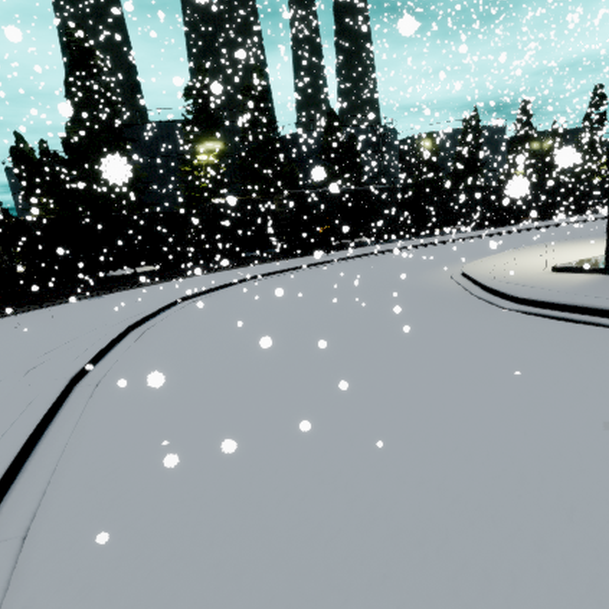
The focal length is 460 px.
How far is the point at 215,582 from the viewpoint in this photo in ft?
11.1

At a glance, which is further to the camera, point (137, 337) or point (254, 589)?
point (137, 337)

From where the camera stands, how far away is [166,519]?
4.31m

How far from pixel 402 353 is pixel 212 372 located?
146 inches

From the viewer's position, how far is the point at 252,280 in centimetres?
2539

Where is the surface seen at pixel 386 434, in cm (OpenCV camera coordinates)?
(102, 160, 546)

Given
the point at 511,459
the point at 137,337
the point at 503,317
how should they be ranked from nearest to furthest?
1. the point at 511,459
2. the point at 503,317
3. the point at 137,337

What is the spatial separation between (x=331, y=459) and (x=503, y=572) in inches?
89.1

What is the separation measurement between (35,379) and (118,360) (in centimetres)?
196

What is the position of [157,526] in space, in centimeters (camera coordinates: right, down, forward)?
(-136, 209, 423)

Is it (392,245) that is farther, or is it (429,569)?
(392,245)

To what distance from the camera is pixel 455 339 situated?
9261 mm

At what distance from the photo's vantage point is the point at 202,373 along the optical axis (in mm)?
9048

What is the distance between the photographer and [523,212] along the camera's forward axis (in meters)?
51.6

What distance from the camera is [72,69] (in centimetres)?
4142

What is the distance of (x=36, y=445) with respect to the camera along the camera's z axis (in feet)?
21.0

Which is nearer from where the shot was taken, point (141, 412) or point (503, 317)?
point (141, 412)

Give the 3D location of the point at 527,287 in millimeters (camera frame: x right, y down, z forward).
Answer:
(6318, -452, 12654)

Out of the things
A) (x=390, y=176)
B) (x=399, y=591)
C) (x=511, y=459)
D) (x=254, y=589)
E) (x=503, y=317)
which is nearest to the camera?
(x=399, y=591)

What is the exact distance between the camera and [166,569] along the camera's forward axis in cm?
361

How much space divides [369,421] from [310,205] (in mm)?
33309

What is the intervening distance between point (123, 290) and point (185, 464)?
23430 mm

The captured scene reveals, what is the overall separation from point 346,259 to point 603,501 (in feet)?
93.1
